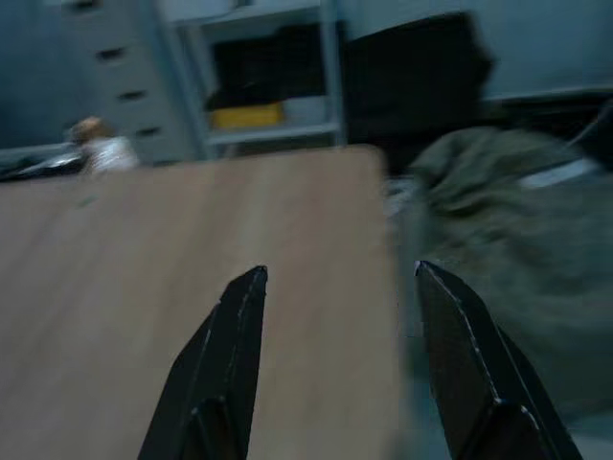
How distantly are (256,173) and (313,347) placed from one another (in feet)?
0.688

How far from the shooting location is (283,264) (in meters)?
0.298

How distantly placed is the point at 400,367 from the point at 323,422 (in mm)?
53

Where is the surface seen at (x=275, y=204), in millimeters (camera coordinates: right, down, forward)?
(-31, -24, 354)

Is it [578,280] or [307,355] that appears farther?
[578,280]

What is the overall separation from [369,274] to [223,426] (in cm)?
21.3

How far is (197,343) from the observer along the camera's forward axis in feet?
0.249

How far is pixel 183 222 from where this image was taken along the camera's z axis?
36.5 cm

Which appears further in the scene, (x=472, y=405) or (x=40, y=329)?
(x=40, y=329)

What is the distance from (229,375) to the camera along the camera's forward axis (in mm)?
70

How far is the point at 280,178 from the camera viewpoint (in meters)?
0.380

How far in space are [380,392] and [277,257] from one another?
0.131 meters

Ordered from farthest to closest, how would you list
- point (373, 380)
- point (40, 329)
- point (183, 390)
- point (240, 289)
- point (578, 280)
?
point (578, 280)
point (40, 329)
point (373, 380)
point (240, 289)
point (183, 390)

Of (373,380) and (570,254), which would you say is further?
(570,254)

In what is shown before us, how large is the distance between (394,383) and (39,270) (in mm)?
329

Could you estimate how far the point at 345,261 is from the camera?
0.943 ft

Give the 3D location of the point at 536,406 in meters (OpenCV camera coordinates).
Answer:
(0.038, 0.029, 0.065)

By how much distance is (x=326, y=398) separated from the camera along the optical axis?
0.708ft

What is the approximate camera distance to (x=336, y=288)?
27.0 cm

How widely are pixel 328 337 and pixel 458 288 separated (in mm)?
164

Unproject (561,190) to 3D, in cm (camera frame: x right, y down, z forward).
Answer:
(42.6, -7.1, 65.9)

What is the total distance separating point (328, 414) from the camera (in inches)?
8.25

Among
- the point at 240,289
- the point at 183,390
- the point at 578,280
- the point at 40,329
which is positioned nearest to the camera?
the point at 183,390
